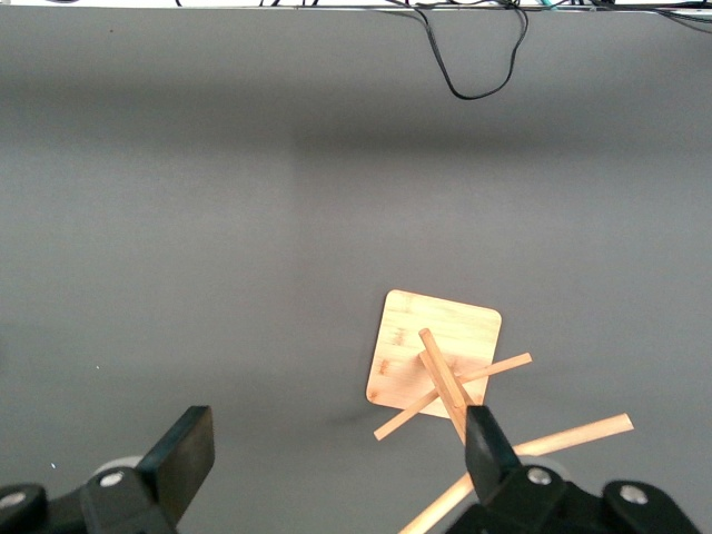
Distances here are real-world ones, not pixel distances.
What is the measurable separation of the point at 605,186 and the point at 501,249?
174mm

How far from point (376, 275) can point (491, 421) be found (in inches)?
18.65

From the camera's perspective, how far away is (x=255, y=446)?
2.010 feet

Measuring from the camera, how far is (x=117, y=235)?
1.982 ft

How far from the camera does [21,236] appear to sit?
0.604 metres

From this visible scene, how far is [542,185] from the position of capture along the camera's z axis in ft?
1.986

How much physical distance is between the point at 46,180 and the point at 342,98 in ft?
1.421

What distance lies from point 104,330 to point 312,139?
40.1cm

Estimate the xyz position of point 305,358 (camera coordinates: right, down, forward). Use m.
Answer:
(-0.076, 0.128, 0.610)

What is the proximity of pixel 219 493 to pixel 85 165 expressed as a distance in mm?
505

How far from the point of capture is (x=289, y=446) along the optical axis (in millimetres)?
613

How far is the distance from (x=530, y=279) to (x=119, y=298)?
0.583 meters

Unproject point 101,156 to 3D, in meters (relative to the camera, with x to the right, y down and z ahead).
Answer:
(-0.362, -0.158, 0.601)

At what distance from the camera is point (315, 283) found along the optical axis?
1.993 feet

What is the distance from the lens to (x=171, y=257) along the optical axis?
60.5 centimetres

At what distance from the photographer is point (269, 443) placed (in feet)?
2.010

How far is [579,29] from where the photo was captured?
1.965ft

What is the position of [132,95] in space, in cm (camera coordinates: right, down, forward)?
(-31.7, -24.4, 59.9)
